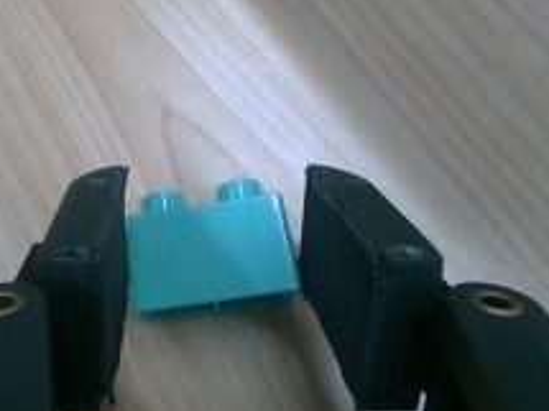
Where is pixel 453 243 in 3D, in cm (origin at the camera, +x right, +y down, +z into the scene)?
(3.6, 0.8, 12.5)

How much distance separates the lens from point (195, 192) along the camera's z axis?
0.125 m

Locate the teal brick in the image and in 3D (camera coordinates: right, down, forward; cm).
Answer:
[213,251], at (-1.2, 0.9, 10.4)

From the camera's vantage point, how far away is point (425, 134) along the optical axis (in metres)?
0.134

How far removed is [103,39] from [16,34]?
0.025 meters

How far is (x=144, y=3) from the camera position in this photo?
14.2 cm

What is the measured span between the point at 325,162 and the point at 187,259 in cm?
4.7

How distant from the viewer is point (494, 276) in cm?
12.3

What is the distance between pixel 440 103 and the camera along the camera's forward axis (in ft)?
0.448

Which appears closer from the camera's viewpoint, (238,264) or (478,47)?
(238,264)

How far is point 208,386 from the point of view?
11.1cm

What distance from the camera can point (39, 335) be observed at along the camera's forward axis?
2.32 inches

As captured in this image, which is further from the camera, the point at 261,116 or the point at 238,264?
the point at 261,116

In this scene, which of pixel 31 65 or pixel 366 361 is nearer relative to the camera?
pixel 366 361

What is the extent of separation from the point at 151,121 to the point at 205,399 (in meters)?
0.064

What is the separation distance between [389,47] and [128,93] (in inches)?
2.55

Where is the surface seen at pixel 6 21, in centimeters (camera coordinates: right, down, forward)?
(-7.3, -5.0, 13.9)

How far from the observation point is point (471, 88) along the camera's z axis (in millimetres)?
138
